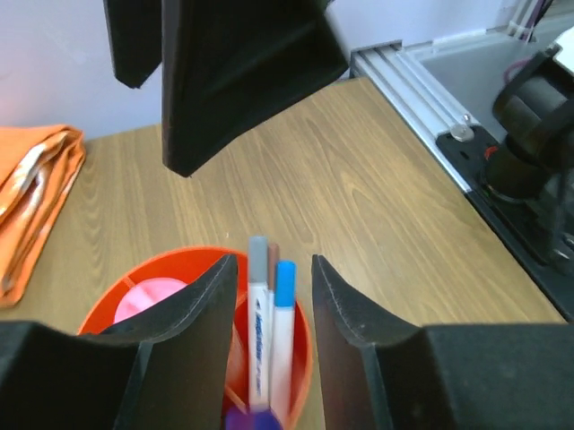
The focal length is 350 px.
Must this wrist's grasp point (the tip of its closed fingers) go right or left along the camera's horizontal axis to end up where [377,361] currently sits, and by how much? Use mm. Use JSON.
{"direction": "right", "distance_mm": 18}

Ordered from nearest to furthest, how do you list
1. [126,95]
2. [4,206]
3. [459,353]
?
[459,353], [4,206], [126,95]

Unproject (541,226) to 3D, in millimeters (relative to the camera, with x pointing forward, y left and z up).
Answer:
(369, -267, -7)

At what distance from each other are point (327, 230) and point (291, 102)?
25.7cm

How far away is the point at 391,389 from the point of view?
4.5cm

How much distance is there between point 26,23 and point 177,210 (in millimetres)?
274

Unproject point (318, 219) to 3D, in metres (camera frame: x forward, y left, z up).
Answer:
(0.388, -0.032, -0.001)

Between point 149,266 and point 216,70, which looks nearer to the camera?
point 216,70

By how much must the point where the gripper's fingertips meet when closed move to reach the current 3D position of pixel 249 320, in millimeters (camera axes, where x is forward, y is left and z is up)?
(81, 20, -48)

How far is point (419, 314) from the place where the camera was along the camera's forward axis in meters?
0.33

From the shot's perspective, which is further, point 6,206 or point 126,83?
point 6,206

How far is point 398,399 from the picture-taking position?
1.66 inches

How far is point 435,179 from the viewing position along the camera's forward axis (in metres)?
0.42

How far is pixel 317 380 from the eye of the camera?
294 millimetres

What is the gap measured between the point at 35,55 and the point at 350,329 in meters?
0.52

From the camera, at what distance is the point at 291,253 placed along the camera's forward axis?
36.4 centimetres

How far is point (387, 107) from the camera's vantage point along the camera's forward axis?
49.8cm

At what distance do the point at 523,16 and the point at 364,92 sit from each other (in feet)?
1.06

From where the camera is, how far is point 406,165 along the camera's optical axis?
43.4 centimetres

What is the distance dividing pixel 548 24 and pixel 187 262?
2.455 feet

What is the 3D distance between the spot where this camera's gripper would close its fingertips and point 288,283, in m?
0.08

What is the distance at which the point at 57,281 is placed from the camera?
13.63 inches

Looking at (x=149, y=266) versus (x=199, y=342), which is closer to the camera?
(x=199, y=342)

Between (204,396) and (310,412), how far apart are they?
8.85 inches

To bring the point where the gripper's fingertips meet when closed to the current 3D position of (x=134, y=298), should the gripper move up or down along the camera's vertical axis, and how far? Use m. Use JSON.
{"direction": "down", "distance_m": 0.019}

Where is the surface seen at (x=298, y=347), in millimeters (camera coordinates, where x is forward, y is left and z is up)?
(234, -6, -85)

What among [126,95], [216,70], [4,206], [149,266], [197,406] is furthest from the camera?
[126,95]
